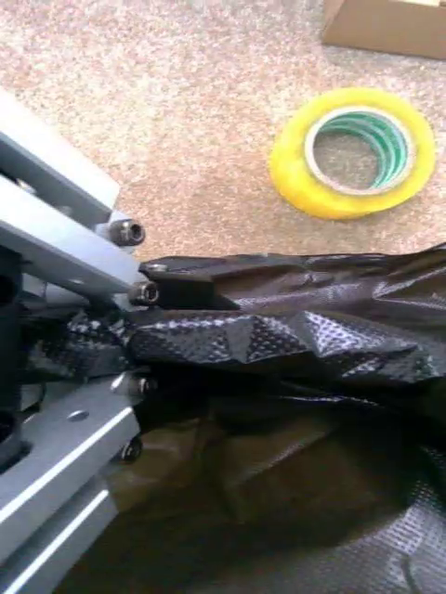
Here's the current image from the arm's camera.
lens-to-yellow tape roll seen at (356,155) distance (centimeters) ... 34
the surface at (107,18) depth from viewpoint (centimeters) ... 31
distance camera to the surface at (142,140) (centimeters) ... 32
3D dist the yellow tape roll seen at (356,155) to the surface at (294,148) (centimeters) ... 8
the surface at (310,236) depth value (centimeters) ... 34
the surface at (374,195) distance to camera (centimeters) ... 30
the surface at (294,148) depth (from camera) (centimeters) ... 30
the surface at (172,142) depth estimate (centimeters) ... 32
